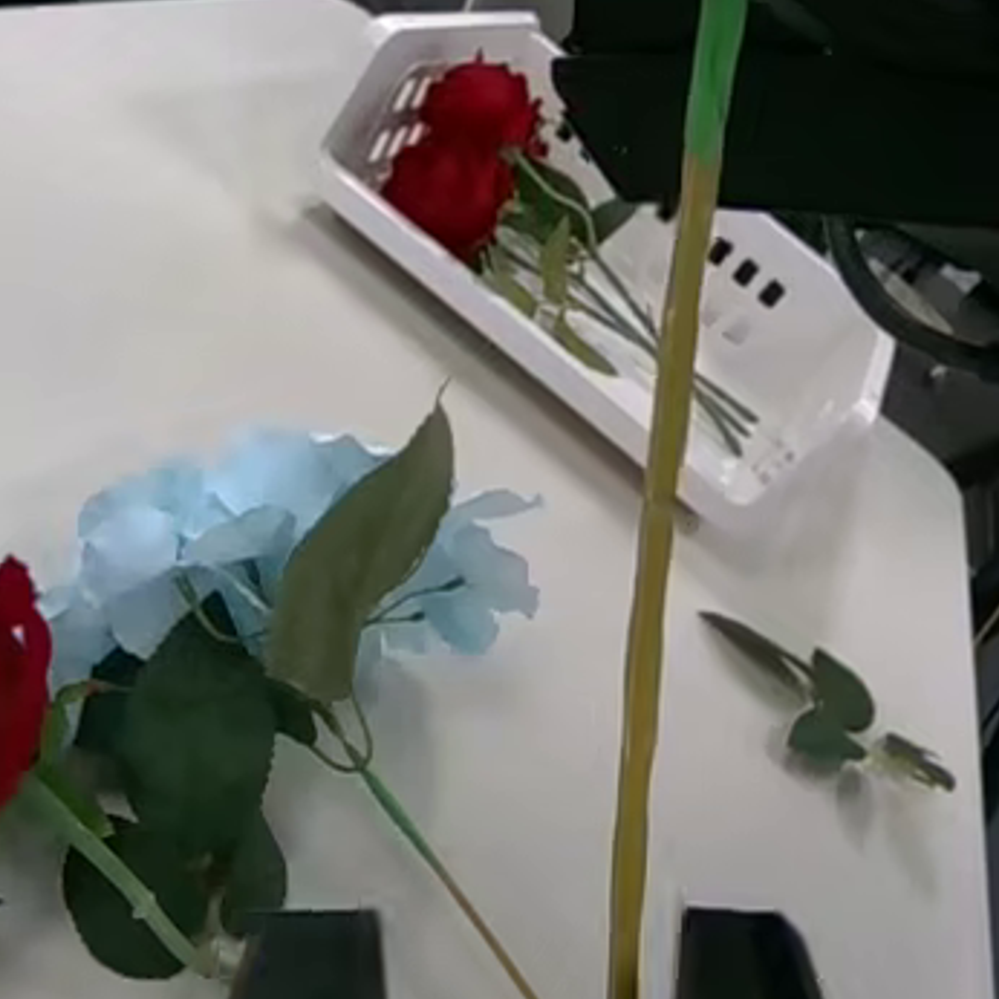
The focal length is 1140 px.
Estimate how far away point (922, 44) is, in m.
0.114
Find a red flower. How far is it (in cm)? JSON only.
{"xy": [483, 105], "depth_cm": 65.9}
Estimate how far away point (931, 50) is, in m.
0.114
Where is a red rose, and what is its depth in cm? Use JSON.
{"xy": [457, 194], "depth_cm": 66.5}
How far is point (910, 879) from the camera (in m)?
0.539
